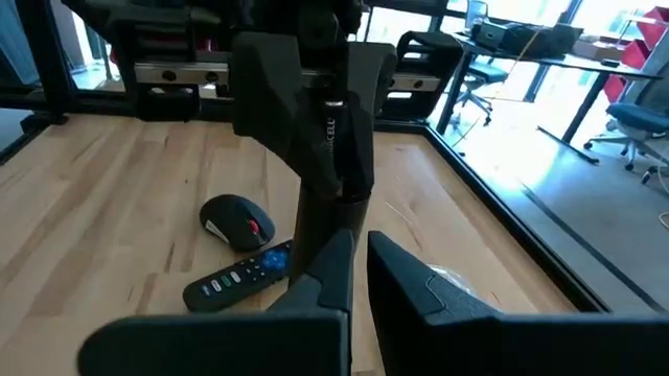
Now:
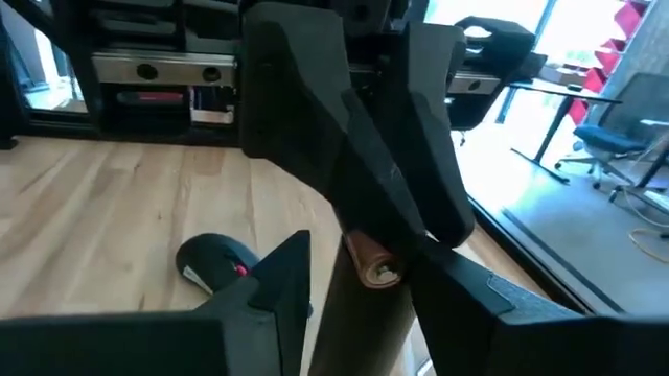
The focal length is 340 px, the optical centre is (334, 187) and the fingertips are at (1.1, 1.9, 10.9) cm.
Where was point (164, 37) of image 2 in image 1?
[181, 51]
